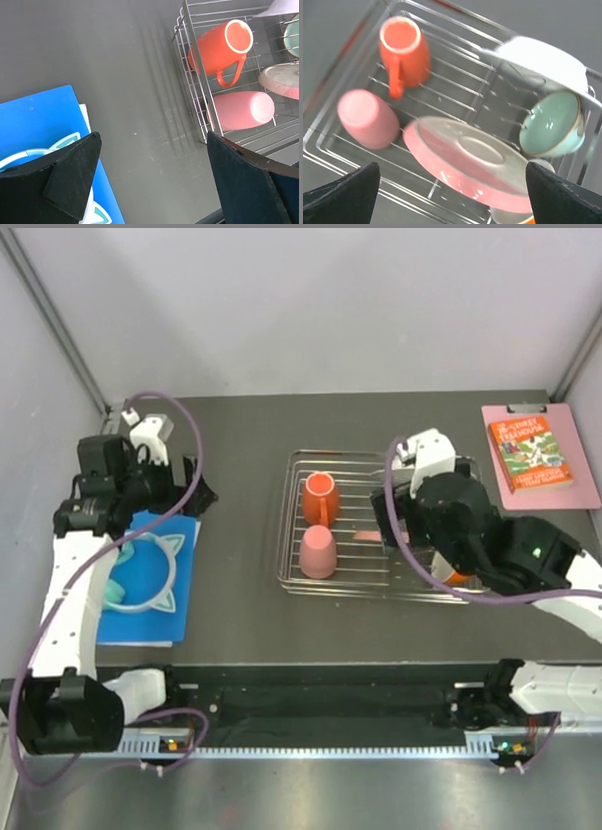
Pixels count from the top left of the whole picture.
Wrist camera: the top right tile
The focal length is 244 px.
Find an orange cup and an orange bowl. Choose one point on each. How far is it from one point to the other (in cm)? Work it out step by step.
Orange cup: pixel (404, 48), depth ≈ 34.4 cm
Orange bowl: pixel (517, 222), depth ≈ 31.9 cm
Offset in the image plane ≈ 28.3 cm
Depth offset = 34.4 − 31.9 = 2.5 cm
Distance = √(offset in the image plane² + depth offset²) = √(28.3² + 2.5²) = 28.4 cm
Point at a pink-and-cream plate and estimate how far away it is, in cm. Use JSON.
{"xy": [471, 163], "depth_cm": 27.7}
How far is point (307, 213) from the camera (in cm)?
7.7
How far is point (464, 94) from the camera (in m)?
0.474
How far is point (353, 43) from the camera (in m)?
0.476
